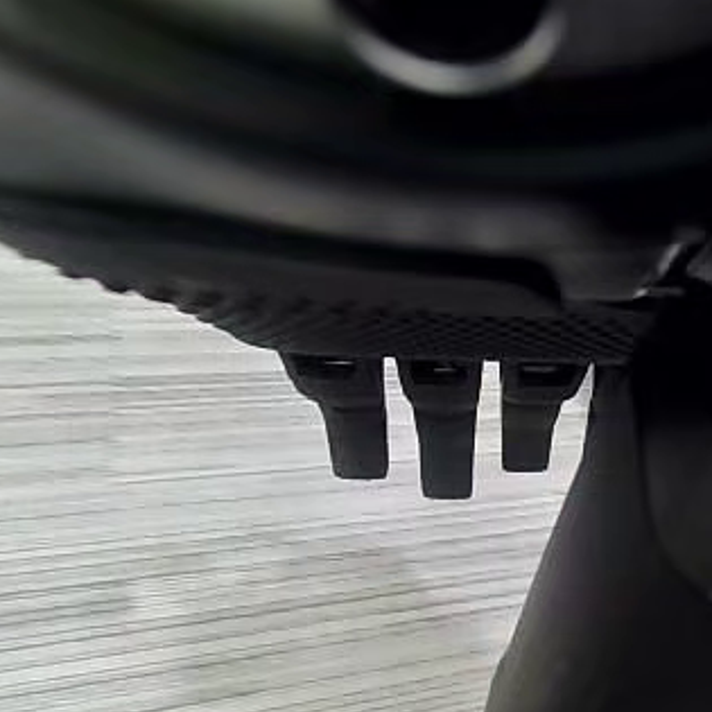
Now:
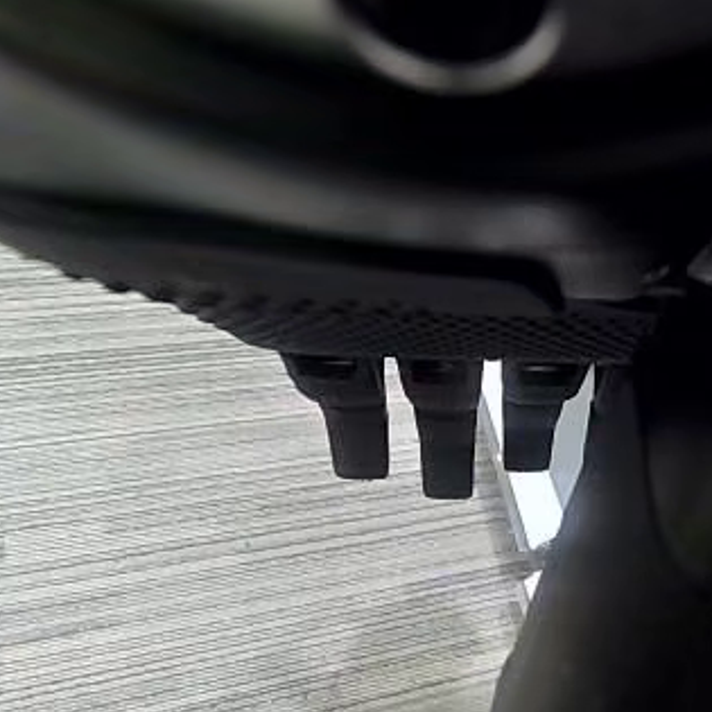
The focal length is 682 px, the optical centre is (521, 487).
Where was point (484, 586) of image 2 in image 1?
hidden
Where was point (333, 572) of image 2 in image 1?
[468, 657]
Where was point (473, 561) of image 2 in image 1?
hidden
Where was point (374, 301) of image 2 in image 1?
on the gripper
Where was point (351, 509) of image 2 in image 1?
[483, 583]
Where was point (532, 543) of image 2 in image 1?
hidden
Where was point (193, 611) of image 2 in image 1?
[319, 700]
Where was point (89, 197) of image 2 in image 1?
on the gripper
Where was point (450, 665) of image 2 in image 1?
out of view
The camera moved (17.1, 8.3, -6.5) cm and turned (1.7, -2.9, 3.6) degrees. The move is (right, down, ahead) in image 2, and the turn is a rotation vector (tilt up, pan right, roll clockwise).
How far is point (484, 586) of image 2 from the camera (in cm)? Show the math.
Match in image 1: hidden, so can't triangulate
Depth by eye: about 65.8 cm
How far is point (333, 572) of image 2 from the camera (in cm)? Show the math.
Match in image 1: (468, 657)
Lens distortion: small
Corrected for the turn = (468, 657) rotated by (-1.7, 2.9, -3.6) degrees = (514, 680)
Parallax in x = 514 - 333 = 181 px
Pixels from centre = 514 - 521 = -7 px
Depth = (focal length * move right - pixels from centre * move ahead) / parallax = (682 * 17.1 - (-7) * (-6.5)) / 181 = (11662.2 - 45.5) / 181 = 11616.7 / 181 = 64.2 cm
